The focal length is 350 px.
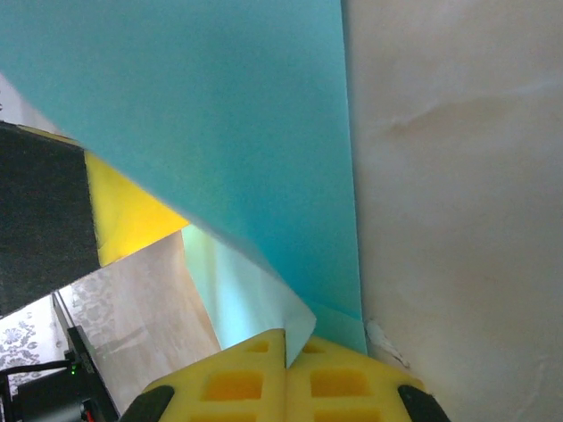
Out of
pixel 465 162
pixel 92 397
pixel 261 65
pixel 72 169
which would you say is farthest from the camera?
pixel 92 397

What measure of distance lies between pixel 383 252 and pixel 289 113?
0.121ft

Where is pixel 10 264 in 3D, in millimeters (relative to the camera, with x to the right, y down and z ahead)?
(-78, 15, 99)

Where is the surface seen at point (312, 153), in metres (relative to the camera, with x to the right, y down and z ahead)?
(0.007, -0.013, 0.079)

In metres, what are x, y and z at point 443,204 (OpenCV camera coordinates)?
(0.029, -0.001, 0.063)

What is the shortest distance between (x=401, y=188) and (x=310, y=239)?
24mm

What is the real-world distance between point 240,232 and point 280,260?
13 millimetres

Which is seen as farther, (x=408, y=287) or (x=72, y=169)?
(x=72, y=169)

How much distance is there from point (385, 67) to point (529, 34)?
0.078 ft

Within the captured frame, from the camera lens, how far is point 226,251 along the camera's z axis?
0.395 feet

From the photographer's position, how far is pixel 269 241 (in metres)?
0.09

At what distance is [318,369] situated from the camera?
0.229ft

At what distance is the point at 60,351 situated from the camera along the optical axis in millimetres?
658

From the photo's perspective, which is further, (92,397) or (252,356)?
(92,397)

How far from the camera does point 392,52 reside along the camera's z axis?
6.7cm

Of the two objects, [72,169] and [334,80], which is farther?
[72,169]

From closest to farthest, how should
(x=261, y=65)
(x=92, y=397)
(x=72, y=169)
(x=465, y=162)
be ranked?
(x=465, y=162) → (x=261, y=65) → (x=72, y=169) → (x=92, y=397)

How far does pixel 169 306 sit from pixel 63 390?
290 millimetres

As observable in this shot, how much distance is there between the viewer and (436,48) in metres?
0.06

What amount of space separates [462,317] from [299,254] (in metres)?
0.04

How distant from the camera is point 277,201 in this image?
0.09 metres

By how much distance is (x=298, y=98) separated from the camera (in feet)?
0.26

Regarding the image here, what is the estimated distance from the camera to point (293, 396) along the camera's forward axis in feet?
0.20
